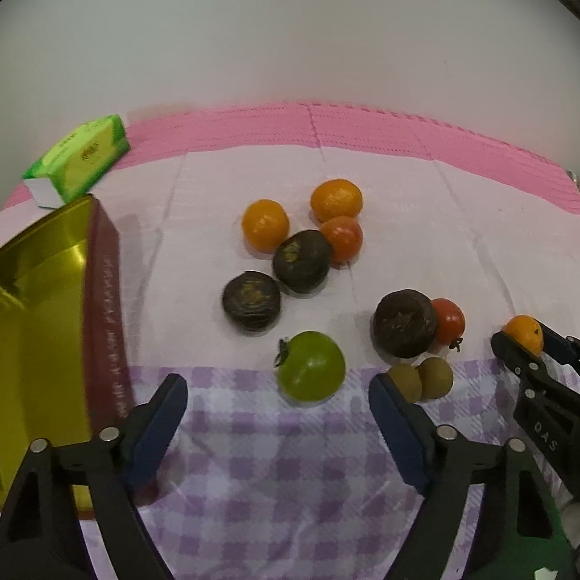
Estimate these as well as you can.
Planning a pinch grasp: is the green tomato narrower than the 2.1 cm finger gap? Format: JSON
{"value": false}
Okay, the green tissue box versus the pink mat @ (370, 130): which one's closer to the camera? Format: JSON
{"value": "green tissue box"}
Estimate the camera's range to the green tomato. (in cm) Format: JSON
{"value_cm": 12.8}
Length of the straight line joining the green tissue box @ (78, 161) and the green tomato @ (311, 366) in cm? Format: JSON
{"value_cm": 33.4}
